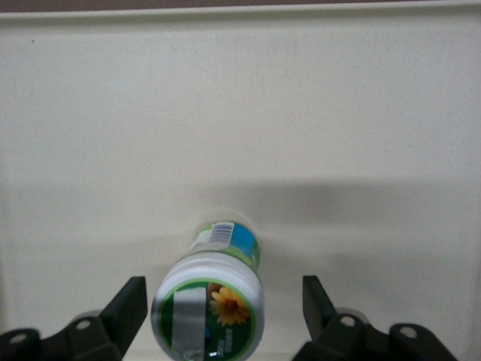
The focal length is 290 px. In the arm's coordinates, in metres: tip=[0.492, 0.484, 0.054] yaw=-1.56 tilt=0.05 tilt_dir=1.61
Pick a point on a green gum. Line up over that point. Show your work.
Green gum: pixel (210, 307)
Where the gripper would land: (225, 280)
Offset right in the picture ≈ -0.005 m
Offset up in the picture ≈ -0.003 m
Picture right, in the arm's axes = (cos(yaw), sin(yaw)) = (cos(-1.56), sin(-1.56)) = (0.011, -1.000)
Picture up, in the arm's axes = (-sin(yaw), cos(yaw)) = (1.000, 0.011)
Move = offset right × picture right + offset up × picture up = -0.005 × (0.011, -1.000) + (-0.003) × (1.000, 0.011) = (-0.003, 0.005) m
Goal = tip + move = (0.492, 0.484) + (-0.003, 0.005) = (0.489, 0.489) m
Length of the move = √((-0.003)² + 0.005²) = 0.006 m
Already lined up (within 0.02 m)? 0.006 < 0.02, so yes
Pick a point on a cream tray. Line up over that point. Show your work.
Cream tray: pixel (225, 113)
Where the gripper would land: (225, 280)
Offset right in the picture ≈ -0.004 m
Offset up in the picture ≈ 0.093 m
Picture right, in the arm's axes = (cos(yaw), sin(yaw)) = (cos(-1.56), sin(-1.56)) = (0.011, -1.000)
Picture up, in the arm's axes = (-sin(yaw), cos(yaw)) = (1.000, 0.011)
Move = offset right × picture right + offset up × picture up = -0.004 × (0.011, -1.000) + 0.093 × (1.000, 0.011) = (0.093, 0.005) m
Goal = tip + move = (0.492, 0.484) + (0.093, 0.005) = (0.585, 0.489) m
Length of the move = √(0.093² + 0.005²) = 0.093 m
Already lined up (within 0.02 m)? 0.093 ≥ 0.02, so no
